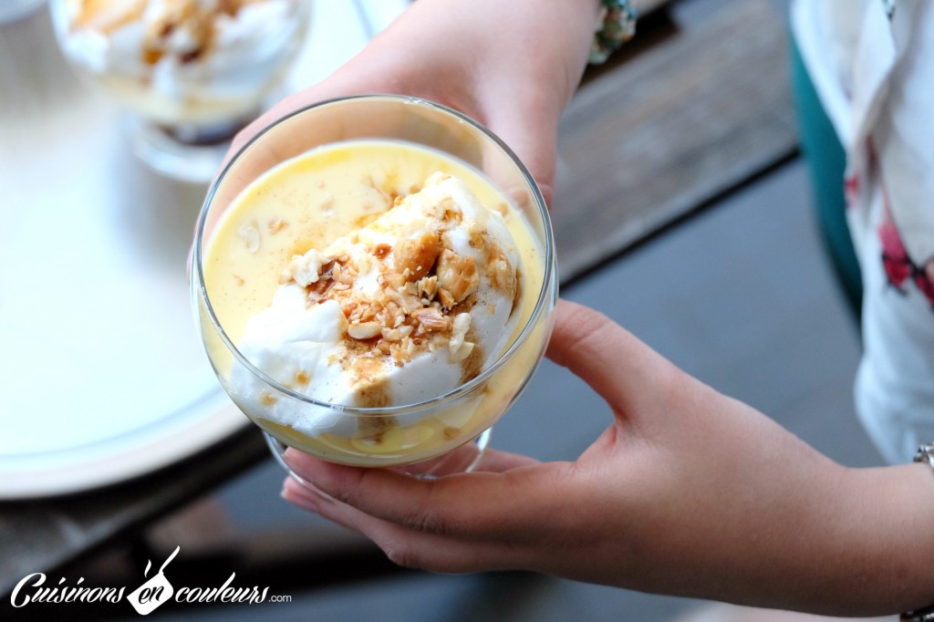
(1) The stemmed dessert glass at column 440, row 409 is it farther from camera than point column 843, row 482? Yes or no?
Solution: No.
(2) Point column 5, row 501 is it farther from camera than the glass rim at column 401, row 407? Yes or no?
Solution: Yes.
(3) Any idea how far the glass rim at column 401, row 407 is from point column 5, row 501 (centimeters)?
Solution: Around 18.6 cm.
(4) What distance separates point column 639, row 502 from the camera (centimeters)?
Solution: Around 39.7 cm.
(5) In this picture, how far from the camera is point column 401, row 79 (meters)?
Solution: Around 0.437 m.
